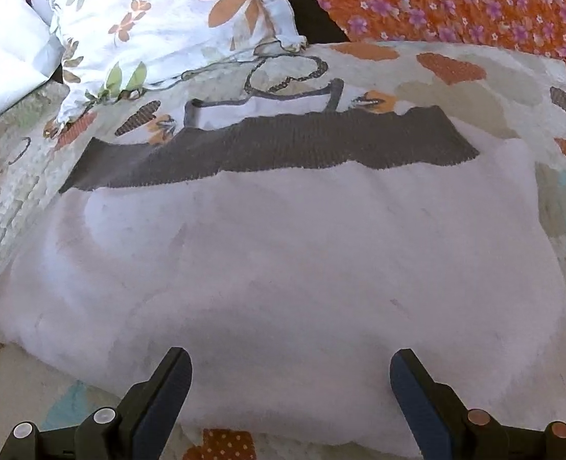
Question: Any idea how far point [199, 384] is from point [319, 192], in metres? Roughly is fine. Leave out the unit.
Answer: 0.12

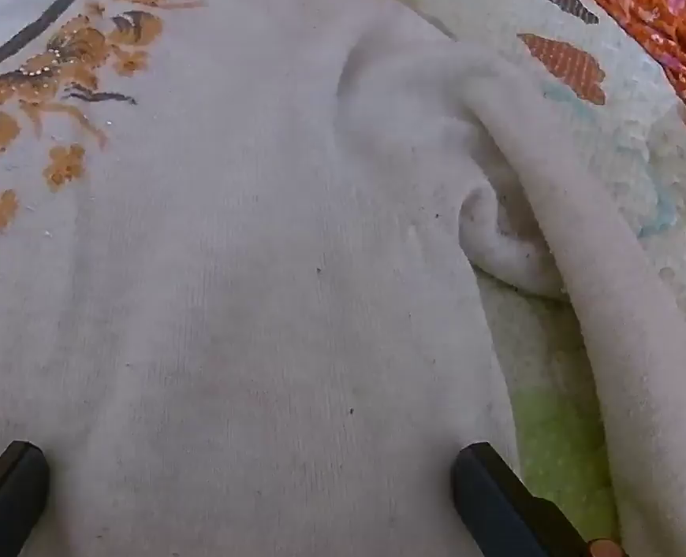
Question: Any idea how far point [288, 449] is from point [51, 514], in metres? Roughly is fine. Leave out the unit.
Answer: 0.06

